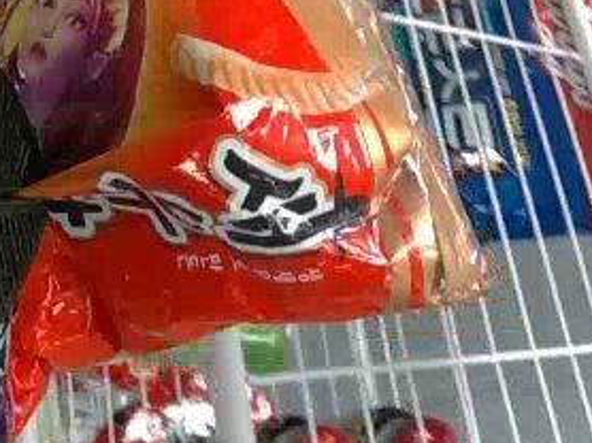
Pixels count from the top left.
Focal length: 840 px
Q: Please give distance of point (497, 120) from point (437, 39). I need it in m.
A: 0.058 m
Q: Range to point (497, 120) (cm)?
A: 45.8 cm
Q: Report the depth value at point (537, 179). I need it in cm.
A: 44.9 cm
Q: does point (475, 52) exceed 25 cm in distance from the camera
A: yes
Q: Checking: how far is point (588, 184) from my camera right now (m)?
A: 0.445 m
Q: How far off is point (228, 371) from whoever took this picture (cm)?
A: 27.8 cm
